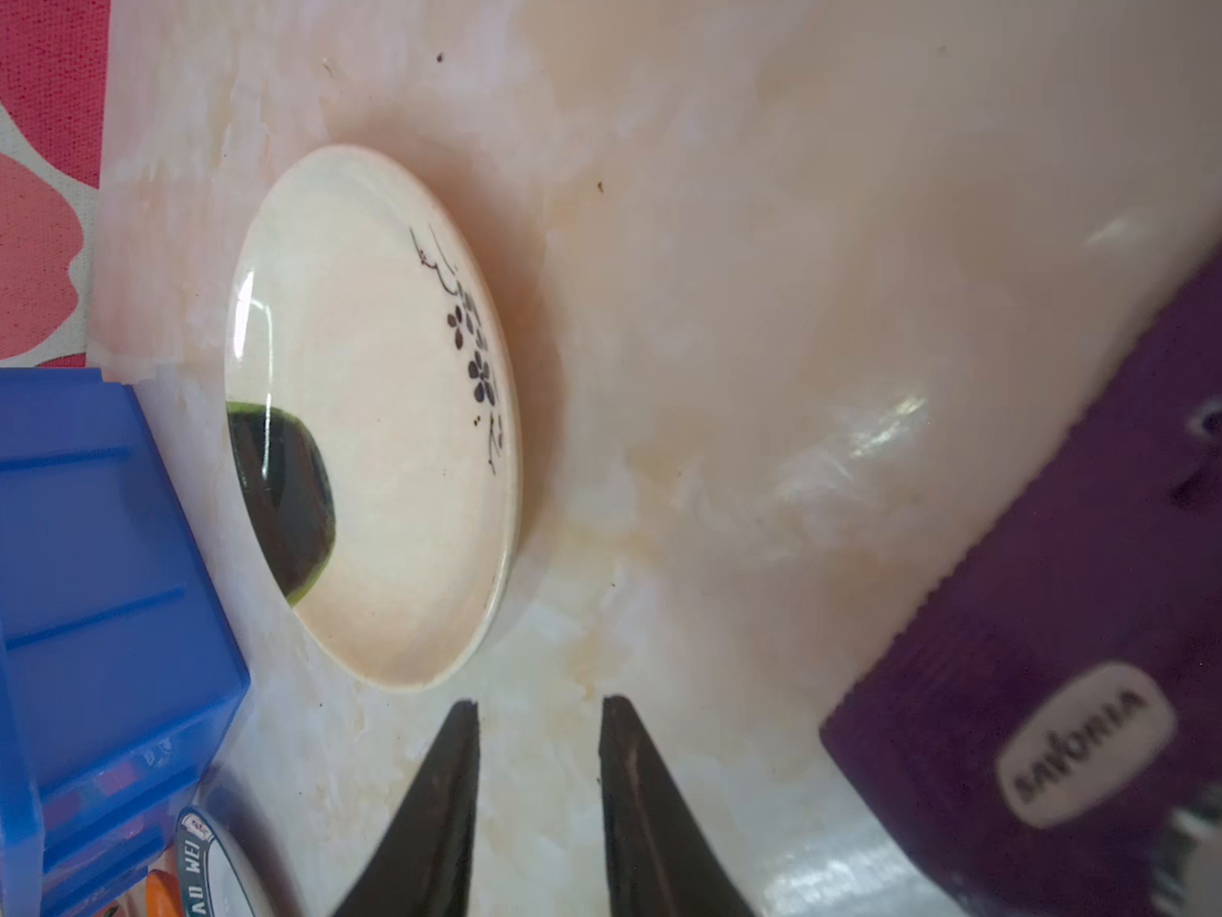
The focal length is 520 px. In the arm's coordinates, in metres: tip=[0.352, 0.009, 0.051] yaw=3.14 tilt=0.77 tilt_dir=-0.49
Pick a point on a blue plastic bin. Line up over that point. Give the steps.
Blue plastic bin: at (101, 675)
Going straight down, the gripper lands at: (633, 641)
Offset right in the image ≈ -0.240 m
Offset up in the image ≈ -0.072 m
Image right, in the arm's axes = (cos(yaw), sin(yaw)) = (cos(3.14), sin(3.14)) = (-1.000, 0.002)
Image up, in the arm's axes = (-sin(yaw), cos(yaw)) = (-0.002, -1.000)
Move = offset right × image right + offset up × image up = -0.240 × (-1.000, 0.002) + (-0.072) × (-0.002, -1.000) = (0.240, 0.072) m
Goal = tip + move = (0.352, 0.009) + (0.240, 0.072) = (0.592, 0.081) m
Distance to move = √(0.240² + 0.072²) = 0.251 m
Lined up before moving (within 0.02 m)? 0.251 ≥ 0.02, so no
